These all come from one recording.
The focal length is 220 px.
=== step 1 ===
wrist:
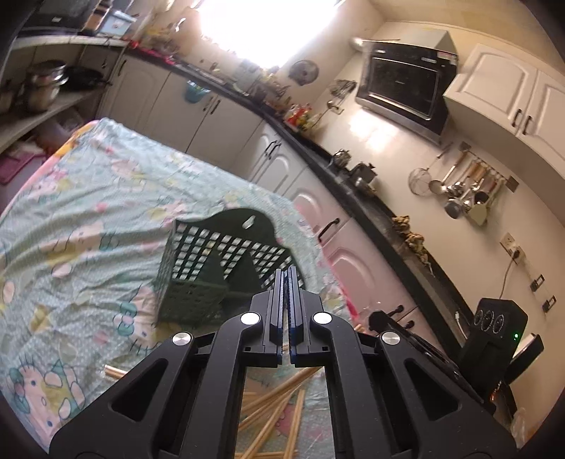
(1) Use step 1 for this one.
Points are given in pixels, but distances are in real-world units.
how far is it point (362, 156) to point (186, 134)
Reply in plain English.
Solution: The distance of point (362, 156) from point (186, 134) is about 1.3 m.
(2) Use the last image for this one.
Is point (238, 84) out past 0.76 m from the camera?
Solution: Yes.
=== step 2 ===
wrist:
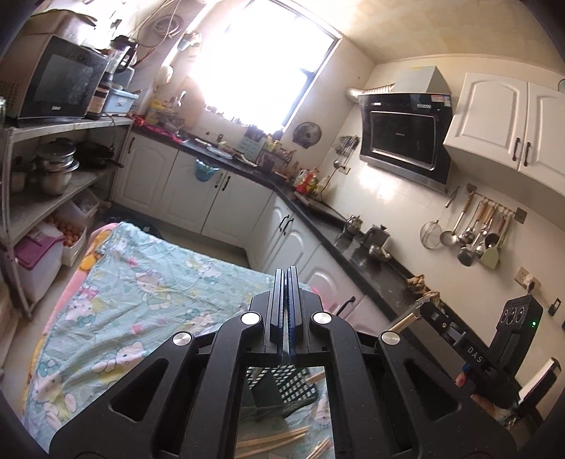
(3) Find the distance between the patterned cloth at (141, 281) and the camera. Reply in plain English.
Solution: The patterned cloth at (141, 281) sits 0.4 m from the camera.
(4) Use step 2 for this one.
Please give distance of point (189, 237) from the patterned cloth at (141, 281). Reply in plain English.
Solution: The vector from point (189, 237) to the patterned cloth at (141, 281) has a length of 1.3 m.
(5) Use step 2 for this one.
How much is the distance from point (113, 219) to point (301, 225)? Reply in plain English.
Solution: The actual distance between point (113, 219) and point (301, 225) is close to 1.3 m.
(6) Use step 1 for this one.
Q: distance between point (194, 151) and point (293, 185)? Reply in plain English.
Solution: Between point (194, 151) and point (293, 185), the distance is 1.0 m.
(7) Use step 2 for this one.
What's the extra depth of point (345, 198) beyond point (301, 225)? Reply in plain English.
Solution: Taking point (301, 225) as the reference, point (345, 198) is farther away by 0.6 m.
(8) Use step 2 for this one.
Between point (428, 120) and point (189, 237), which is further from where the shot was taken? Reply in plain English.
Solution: Out of point (189, 237) and point (428, 120), the one further from the camera is point (189, 237).
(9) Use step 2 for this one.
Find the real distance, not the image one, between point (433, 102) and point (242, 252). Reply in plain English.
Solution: Point (433, 102) and point (242, 252) sit about 1.8 m from each other.
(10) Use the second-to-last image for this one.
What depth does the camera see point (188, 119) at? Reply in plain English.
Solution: From where the picture was taken, point (188, 119) is about 1.4 m away.
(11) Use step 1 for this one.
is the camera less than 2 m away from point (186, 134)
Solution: Yes.
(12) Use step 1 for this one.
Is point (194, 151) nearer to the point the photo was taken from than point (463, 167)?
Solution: No.
